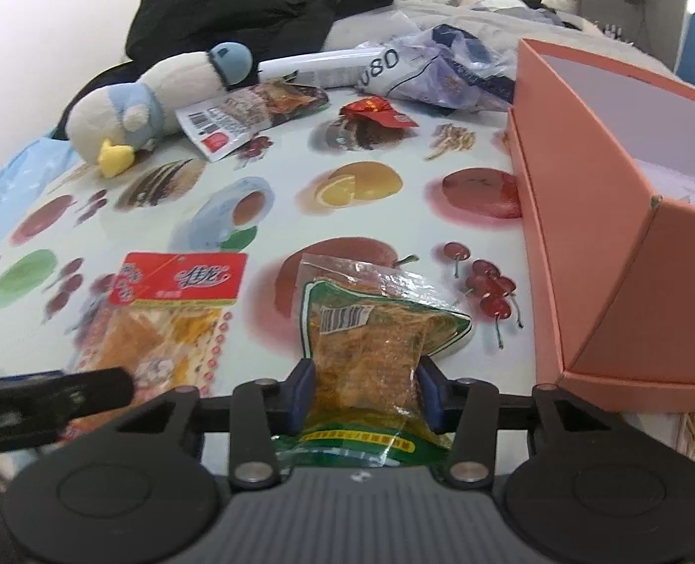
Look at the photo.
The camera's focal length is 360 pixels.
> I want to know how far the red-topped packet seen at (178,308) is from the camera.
22.4 cm, roughly.
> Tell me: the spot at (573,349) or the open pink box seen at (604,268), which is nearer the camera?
The open pink box seen at (604,268), by the look of it.
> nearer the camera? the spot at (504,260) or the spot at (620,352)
The spot at (620,352) is in front.
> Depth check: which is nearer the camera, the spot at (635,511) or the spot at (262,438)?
Going with the spot at (635,511).
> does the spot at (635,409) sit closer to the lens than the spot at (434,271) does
yes
